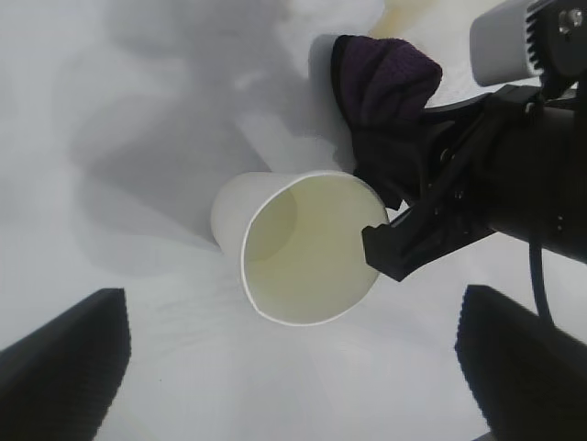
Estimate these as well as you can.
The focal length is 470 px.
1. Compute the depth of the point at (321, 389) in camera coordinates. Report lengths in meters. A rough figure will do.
roughly 0.30 metres
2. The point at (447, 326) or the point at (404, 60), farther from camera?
the point at (447, 326)
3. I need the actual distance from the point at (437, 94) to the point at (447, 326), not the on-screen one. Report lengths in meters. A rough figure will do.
roughly 0.16 metres
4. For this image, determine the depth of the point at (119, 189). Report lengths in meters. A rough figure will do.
roughly 0.22 metres
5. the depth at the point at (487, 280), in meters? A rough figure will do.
roughly 0.35 metres
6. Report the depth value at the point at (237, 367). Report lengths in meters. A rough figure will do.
roughly 0.27 metres
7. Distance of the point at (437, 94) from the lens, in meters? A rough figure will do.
roughly 0.30 metres
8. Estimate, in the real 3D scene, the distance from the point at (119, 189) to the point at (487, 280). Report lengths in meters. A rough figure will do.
roughly 0.26 metres
